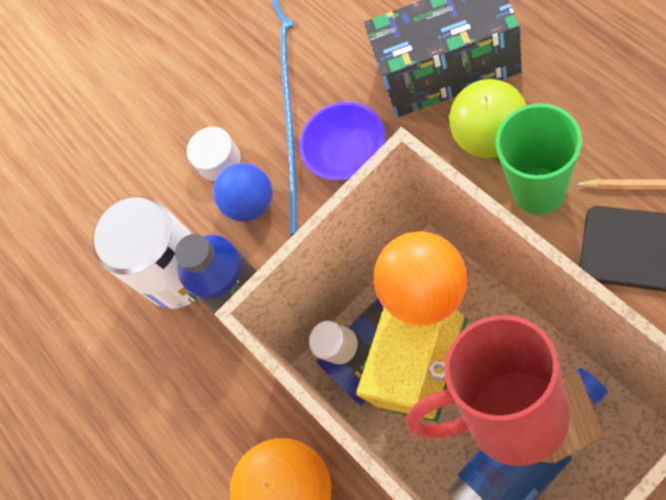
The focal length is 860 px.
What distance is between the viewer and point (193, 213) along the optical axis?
87.1 centimetres

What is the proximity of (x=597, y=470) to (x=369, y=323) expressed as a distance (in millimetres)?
220

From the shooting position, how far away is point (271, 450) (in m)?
0.697

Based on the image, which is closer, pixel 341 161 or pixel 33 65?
pixel 341 161

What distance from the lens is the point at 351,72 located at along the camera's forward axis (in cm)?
88.7

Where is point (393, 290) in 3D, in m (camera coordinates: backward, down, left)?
(-0.617, 0.029, -0.044)

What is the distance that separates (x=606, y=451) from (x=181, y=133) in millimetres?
521

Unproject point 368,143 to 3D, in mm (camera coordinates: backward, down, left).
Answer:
(-849, -105, -35)

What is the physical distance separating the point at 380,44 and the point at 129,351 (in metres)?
0.376

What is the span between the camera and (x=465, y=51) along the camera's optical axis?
2.570ft

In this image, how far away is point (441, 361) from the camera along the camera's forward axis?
0.661m

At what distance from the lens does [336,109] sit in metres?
0.852

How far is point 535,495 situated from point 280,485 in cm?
19.9

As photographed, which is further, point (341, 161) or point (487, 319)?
point (341, 161)

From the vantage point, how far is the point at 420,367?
2.123 feet

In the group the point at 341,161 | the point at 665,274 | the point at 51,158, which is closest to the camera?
the point at 665,274

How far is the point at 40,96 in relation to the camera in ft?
3.179
